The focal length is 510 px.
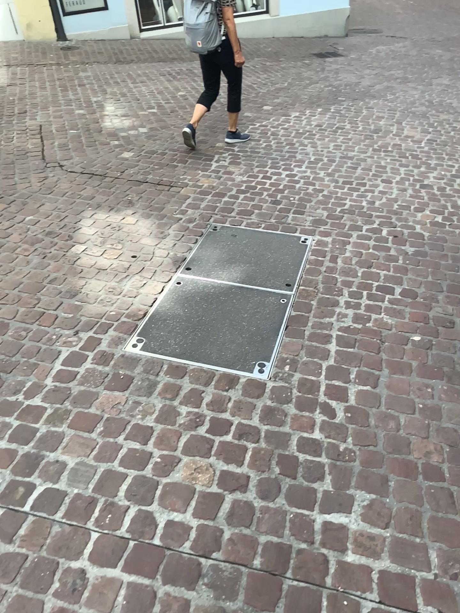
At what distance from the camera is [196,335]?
2322mm

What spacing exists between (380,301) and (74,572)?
1792 mm

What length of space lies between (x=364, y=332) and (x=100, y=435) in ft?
4.06

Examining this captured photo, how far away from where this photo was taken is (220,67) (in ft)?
13.3

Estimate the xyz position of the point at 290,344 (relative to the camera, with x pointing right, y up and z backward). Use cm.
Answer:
(27, -20, -227)

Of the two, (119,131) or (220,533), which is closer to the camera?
(220,533)

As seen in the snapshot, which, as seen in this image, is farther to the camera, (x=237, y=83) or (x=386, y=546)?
(x=237, y=83)

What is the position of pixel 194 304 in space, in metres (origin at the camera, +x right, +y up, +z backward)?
(-0.17, -0.02, -2.53)

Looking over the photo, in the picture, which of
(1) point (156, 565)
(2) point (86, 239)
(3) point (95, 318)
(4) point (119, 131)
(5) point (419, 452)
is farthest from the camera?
(4) point (119, 131)

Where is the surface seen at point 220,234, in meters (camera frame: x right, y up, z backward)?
(-0.05, 0.40, -3.14)

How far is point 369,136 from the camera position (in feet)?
15.6

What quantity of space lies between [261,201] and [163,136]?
5.42ft

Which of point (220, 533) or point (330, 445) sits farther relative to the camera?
point (330, 445)

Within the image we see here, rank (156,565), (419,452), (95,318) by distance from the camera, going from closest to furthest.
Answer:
(156,565) < (419,452) < (95,318)

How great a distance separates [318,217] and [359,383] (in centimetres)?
154

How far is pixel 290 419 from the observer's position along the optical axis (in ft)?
6.25

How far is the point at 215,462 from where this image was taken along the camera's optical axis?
1740mm

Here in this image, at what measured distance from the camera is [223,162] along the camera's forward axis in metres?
4.16

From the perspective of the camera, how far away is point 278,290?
2635 millimetres

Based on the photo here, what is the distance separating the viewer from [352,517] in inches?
61.8

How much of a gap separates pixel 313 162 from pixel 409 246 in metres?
1.47

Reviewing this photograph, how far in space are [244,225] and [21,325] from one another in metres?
1.51

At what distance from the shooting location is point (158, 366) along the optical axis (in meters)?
2.15
